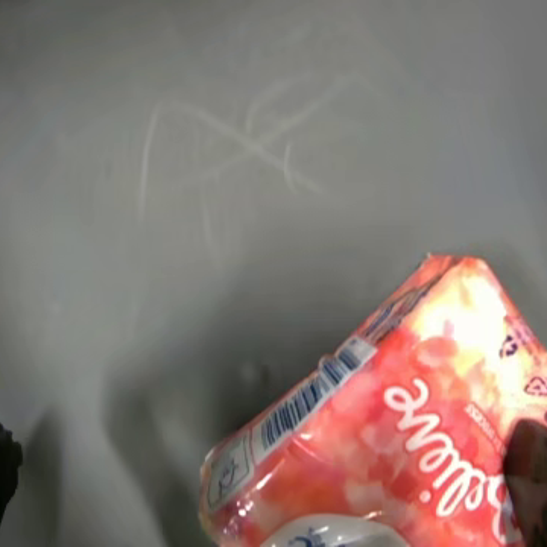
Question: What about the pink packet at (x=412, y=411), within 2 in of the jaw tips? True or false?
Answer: True

